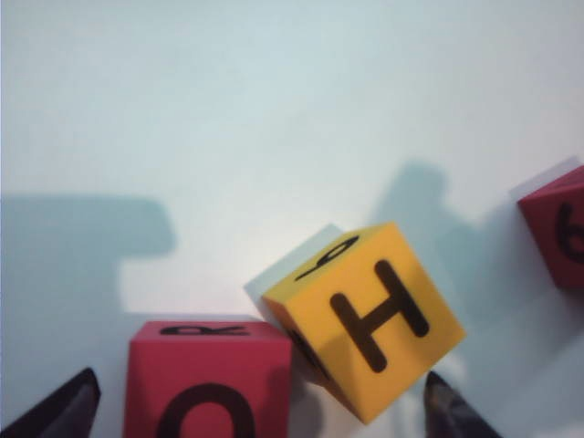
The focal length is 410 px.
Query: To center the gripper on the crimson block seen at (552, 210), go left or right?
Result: Right
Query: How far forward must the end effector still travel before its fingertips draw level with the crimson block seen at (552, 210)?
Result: 120 mm
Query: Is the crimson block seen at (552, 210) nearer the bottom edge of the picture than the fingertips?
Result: No
